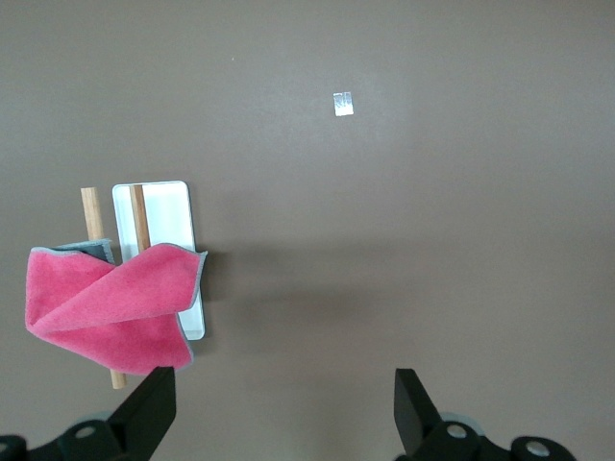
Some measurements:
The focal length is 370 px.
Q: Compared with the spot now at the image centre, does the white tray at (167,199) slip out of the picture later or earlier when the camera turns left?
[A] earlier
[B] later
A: [B] later
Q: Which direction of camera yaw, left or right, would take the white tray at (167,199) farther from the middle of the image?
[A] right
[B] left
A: [A] right
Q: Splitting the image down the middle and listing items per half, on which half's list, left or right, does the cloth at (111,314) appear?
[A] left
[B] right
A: [A] left
